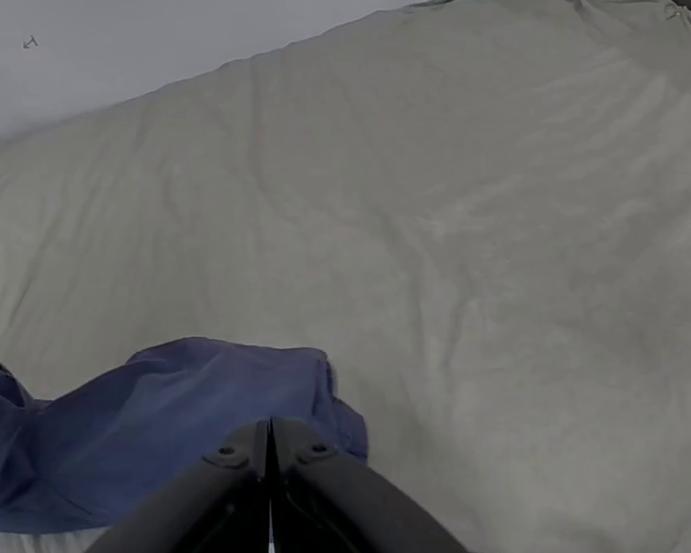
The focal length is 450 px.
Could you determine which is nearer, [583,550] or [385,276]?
[583,550]

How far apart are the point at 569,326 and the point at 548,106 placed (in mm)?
348

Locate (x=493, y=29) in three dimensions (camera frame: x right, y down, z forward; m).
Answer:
(0.312, -0.478, 0.786)

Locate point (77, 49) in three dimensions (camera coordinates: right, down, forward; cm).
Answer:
(-75.3, -64.1, 101.6)

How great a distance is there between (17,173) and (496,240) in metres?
0.938

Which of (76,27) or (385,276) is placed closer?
(385,276)

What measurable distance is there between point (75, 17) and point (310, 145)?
0.969 metres

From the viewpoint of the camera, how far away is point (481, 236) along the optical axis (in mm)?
380

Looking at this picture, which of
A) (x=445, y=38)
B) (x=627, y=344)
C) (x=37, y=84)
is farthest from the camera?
(x=37, y=84)

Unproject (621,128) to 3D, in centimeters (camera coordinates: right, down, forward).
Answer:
(32.8, -15.9, 45.0)

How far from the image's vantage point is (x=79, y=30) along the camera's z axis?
0.983 m

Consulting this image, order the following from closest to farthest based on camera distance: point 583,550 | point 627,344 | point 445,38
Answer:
point 583,550
point 627,344
point 445,38

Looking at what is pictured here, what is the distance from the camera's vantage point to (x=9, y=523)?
22.6cm

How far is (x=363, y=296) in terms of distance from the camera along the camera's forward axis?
35.6 cm

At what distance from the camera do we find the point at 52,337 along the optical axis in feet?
1.246

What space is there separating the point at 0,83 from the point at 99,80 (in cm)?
34.3

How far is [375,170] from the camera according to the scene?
487 mm

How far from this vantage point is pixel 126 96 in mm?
1137

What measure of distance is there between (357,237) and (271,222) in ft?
0.324

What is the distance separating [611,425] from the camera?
23.9 cm

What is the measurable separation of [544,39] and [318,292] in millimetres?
655

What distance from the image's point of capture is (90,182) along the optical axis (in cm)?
63.6

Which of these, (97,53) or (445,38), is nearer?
(445,38)
